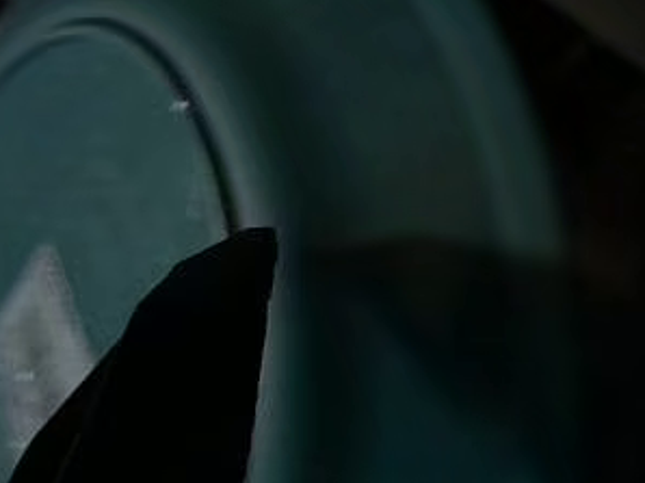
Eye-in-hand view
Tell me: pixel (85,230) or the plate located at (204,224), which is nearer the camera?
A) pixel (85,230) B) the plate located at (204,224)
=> B
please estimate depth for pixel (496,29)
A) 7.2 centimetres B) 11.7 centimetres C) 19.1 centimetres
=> B
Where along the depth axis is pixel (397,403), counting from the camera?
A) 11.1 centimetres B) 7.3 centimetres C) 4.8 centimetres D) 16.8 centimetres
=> A
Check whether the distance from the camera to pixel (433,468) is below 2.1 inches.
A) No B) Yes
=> A
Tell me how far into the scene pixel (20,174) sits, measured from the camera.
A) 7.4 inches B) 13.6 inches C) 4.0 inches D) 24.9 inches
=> A
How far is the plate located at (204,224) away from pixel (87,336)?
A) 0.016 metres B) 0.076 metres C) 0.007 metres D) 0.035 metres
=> D
